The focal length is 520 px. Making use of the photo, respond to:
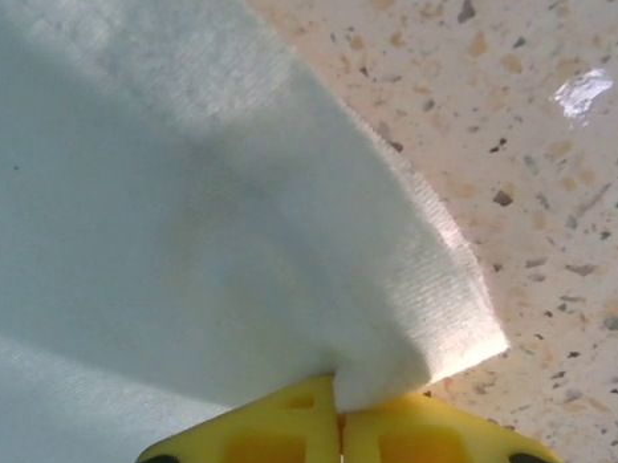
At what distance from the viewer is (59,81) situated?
2.85 inches

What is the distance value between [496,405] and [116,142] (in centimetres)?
7.4

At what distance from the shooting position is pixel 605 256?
0.239ft

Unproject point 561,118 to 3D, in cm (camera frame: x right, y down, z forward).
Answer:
(3.3, -1.5, 6.5)

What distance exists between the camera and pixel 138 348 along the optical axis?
0.093 m

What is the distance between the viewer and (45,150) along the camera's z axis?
7.8 centimetres

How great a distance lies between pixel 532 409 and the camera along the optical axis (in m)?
0.087

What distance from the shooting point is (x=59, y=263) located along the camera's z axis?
8.7 cm

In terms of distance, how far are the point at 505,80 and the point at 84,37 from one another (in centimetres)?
5.6

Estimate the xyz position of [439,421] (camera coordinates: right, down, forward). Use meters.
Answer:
(0.018, 0.026, 0.072)

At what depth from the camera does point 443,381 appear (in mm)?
88

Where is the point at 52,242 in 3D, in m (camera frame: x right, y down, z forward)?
(-0.041, 0.002, 0.086)

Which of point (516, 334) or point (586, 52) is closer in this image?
point (586, 52)

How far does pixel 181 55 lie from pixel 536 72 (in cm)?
4.6

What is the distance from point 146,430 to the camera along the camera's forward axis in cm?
10.3

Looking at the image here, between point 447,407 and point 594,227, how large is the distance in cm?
3.4

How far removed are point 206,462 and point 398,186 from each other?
4.3 cm

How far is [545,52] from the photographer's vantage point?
0.201 feet

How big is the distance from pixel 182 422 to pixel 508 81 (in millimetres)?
82
